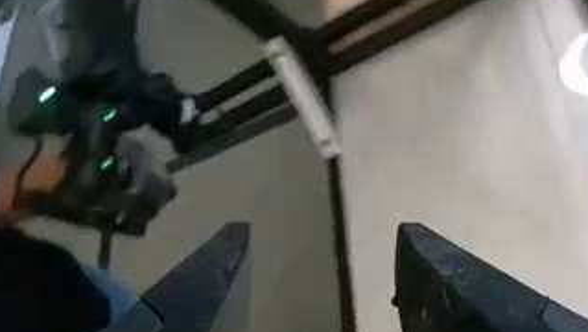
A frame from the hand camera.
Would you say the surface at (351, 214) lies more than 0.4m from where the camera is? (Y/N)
Y

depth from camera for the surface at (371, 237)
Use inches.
It's roughly 24.9in from the lens.

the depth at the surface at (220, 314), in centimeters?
7.2cm or so.

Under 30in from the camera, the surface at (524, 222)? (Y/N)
Y

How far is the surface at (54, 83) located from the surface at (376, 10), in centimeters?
It comes to 44.4cm.

